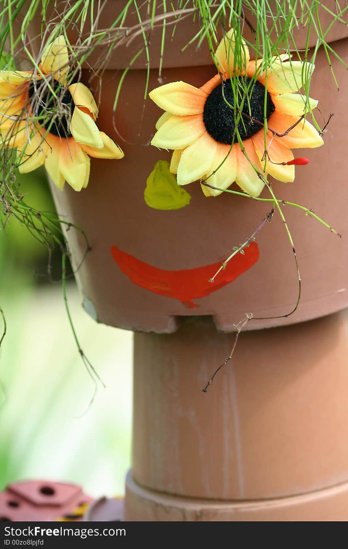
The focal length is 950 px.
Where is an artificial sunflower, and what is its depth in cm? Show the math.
Position in the image: (218, 121)
Endpoints: (156, 146), (314, 100)
Apparent span = √((314 − 156)² + (146 − 100)²) = 165 px
Actual span ≈ 9.5 cm
Depth = focal length × actual span / apparent span = 950 × 9.5 / 165 = 54.7 cm
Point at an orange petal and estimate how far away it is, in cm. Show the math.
Position in the image: (248, 170)
Endpoints: (245, 140), (253, 196)
Apparent span = √((253 − 245)² + (196 − 140)²) = 57 px
Actual span ≈ 3.2 cm
Depth = focal length × actual span / apparent span = 950 × 3.2 / 57 = 53.3 cm
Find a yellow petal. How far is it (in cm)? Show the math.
Position in the image: (296, 133)
Endpoints: (268, 119), (321, 144)
Apparent span = √((321 − 268)² + (144 − 119)²) = 59 px
Actual span ≈ 3.4 cm
Depth = focal length × actual span / apparent span = 950 × 3.4 / 59 = 54.7 cm
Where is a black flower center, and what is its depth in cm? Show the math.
Position in the image: (229, 115)
Endpoints: (207, 130), (264, 91)
Apparent span = √((264 − 207)² + (130 − 91)²) = 69 px
Actual span ≈ 4.1 cm
Depth = focal length × actual span / apparent span = 950 × 4.1 / 69 = 56.4 cm
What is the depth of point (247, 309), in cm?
59.9
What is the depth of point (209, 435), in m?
0.662
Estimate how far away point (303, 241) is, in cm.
58.9
